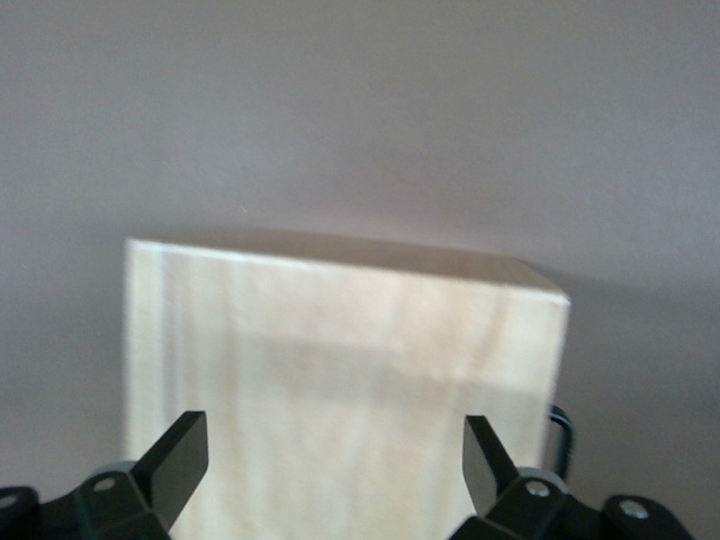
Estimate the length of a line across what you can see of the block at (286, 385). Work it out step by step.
True size ≈ 26.2 cm
Endpoints: (125, 385), (554, 385)
Size in the image = 554 − 125 = 429 px
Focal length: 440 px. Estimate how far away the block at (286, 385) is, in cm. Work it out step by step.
Depth = focal length × true size ÷ size in the image = 440 × 26.2 ÷ 429 = 26.9 cm
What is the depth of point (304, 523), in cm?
27.1
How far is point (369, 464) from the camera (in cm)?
25.8
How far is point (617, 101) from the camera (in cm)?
39.7
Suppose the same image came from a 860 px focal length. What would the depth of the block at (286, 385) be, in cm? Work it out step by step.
Depth = focal length × true size ÷ size in the image = 860 × 26.2 ÷ 429 = 52.5 cm
